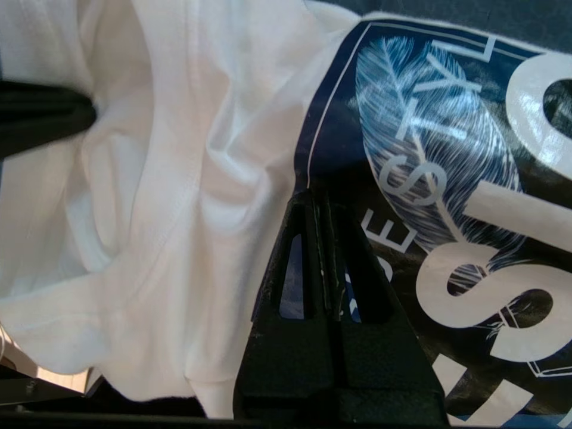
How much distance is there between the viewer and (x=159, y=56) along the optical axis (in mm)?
162

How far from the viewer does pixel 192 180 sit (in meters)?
0.161

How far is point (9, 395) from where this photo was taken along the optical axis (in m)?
0.372

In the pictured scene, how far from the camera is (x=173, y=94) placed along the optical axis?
0.166 m

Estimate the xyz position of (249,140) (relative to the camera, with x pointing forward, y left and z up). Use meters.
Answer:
(0.150, 0.015, 0.029)

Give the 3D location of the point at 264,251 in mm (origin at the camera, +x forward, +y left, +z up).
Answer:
(152, 9, -15)

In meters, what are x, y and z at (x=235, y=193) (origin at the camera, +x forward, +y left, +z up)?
(0.153, 0.020, 0.009)

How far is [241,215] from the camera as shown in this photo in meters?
0.152

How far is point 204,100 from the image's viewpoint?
16.2 centimetres

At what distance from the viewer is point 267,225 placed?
0.497ft

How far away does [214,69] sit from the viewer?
157 mm

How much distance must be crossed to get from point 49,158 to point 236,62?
4.72 inches

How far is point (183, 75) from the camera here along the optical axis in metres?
0.163
